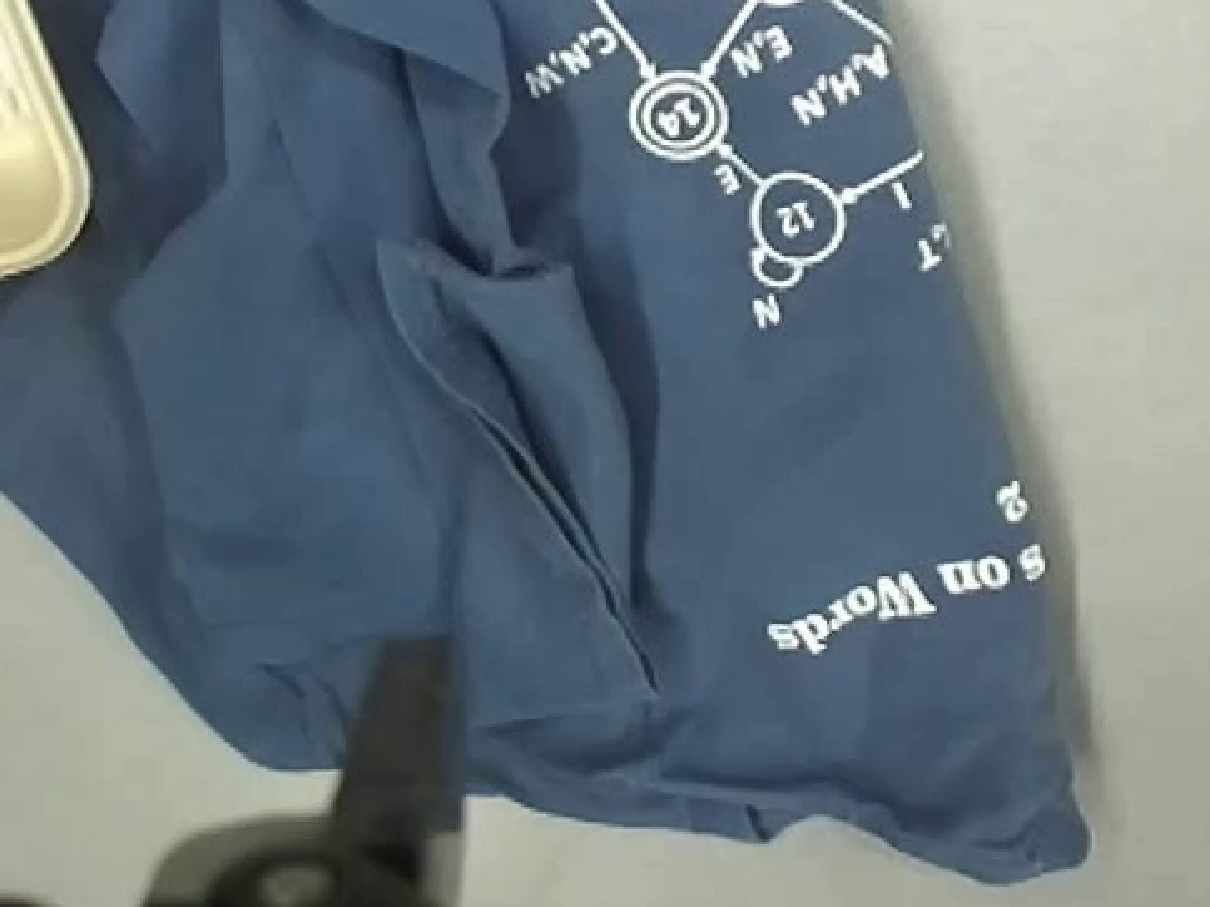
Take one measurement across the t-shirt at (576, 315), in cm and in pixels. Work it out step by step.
Actual size ≈ 32.3 cm
Endpoints: (0, 495), (943, 202)
Size in pixels = √((943 - 0)² + (495 - 202)²) = 987 px
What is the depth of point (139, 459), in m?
0.61
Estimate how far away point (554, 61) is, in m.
0.53
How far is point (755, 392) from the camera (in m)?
0.57
